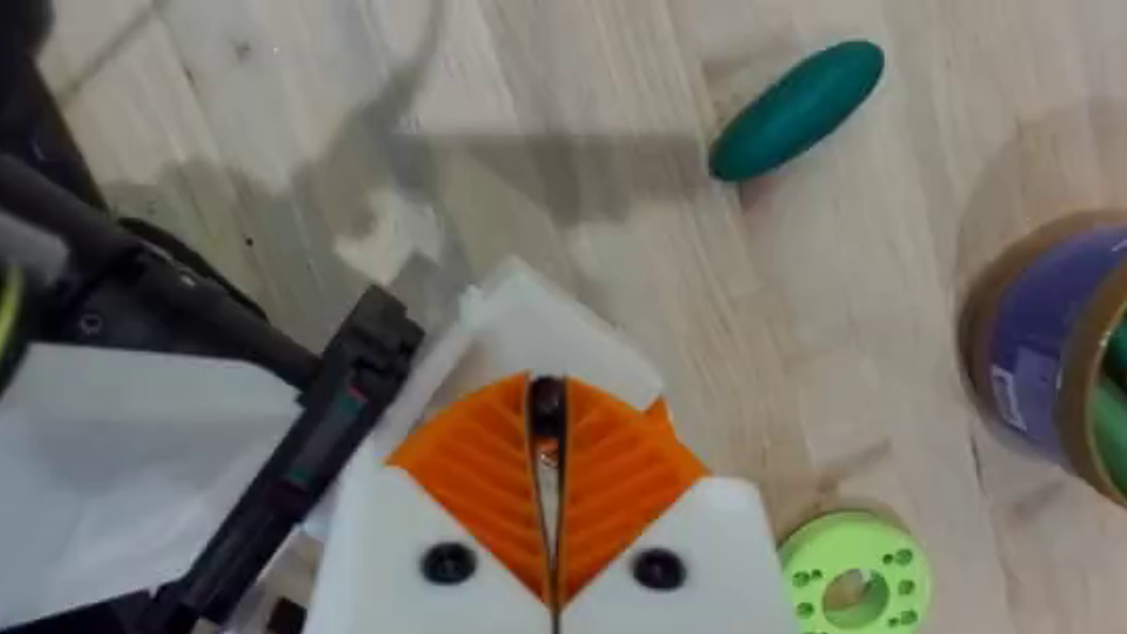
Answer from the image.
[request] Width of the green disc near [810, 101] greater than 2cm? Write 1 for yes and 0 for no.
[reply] 1
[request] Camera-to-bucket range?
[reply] The estimated depth of the bucket from the camera is 35cm.
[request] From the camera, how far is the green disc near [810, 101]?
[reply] The camera is separated from the green disc near [810, 101] by 34cm.
